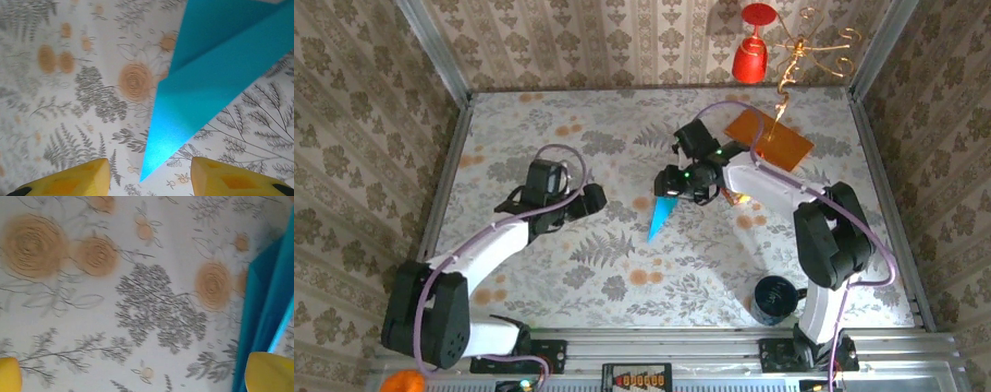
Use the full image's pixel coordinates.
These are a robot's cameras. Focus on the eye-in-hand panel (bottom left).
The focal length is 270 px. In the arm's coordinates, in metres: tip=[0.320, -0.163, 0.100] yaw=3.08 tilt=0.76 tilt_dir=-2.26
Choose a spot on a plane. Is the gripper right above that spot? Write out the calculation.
Plane: pixel (276, 291)
Where the gripper would land: (68, 342)
Offset right in the picture ≈ 0.176 m
Offset up in the picture ≈ 0.033 m
Picture right, in the arm's axes = (cos(yaw), sin(yaw)) = (cos(3.08), sin(3.08)) = (-0.998, 0.062)
Picture up, in the arm's axes = (-sin(yaw), cos(yaw)) = (-0.062, -0.998)
Move = offset right × picture right + offset up × picture up = 0.176 × (-0.998, 0.062) + 0.033 × (-0.062, -0.998) = (-0.178, -0.022) m
Goal = tip + move = (0.320, -0.163) + (-0.178, -0.022) = (0.142, -0.185) m
Distance to move = √((-0.178)² + (-0.022)²) = 0.179 m
Lined up (within 0.02 m)? 0.179 ≥ 0.02, so no
